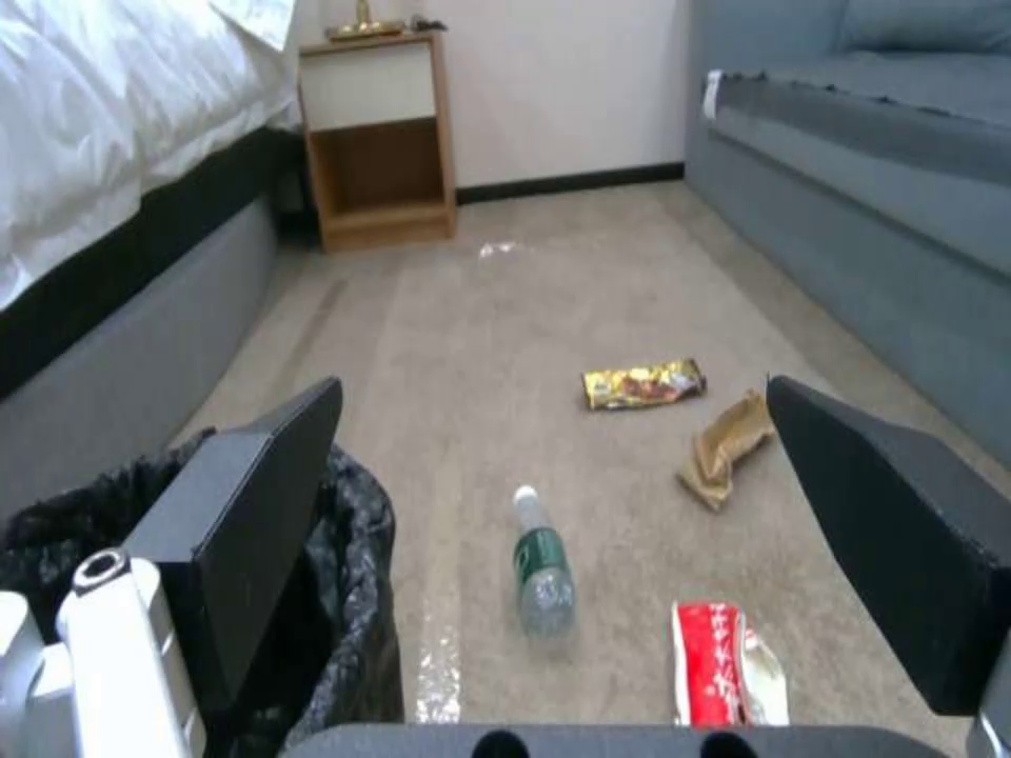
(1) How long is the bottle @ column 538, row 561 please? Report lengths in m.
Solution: about 0.164 metres
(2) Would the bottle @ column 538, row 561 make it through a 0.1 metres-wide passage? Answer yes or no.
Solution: yes
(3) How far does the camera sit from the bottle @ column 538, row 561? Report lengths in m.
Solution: about 0.543 metres
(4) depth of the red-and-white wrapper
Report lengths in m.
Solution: about 0.478 metres
